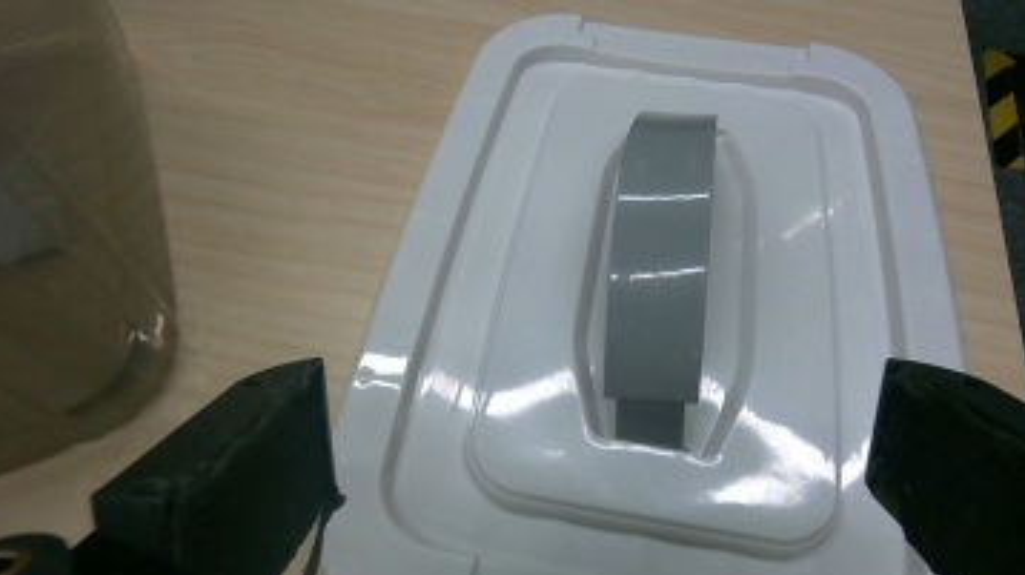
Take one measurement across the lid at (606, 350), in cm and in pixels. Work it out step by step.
True size ≈ 17.4 cm
Edges: (365, 350), (960, 350)
Size in pixels = 960 - 365 = 595 px
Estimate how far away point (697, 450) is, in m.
0.168
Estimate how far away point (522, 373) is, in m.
0.183
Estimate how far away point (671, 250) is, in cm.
15.7
